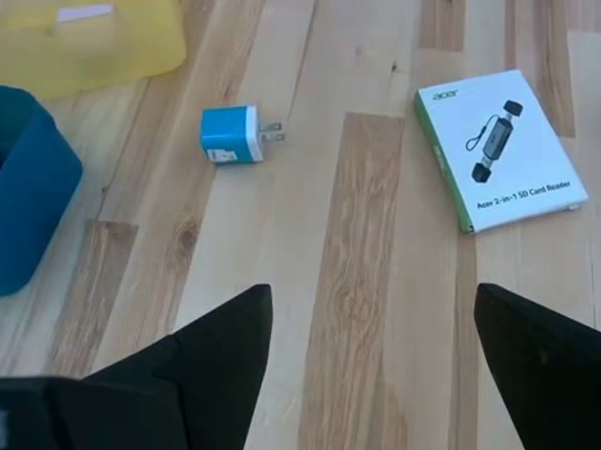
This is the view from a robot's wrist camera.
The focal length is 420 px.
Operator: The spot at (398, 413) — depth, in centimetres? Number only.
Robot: 24.3
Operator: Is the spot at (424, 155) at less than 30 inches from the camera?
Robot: yes
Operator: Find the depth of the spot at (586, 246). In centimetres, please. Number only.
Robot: 27.1
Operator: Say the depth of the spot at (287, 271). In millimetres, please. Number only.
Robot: 284
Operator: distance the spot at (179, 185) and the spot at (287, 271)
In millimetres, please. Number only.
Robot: 106
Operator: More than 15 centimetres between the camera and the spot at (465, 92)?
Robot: yes
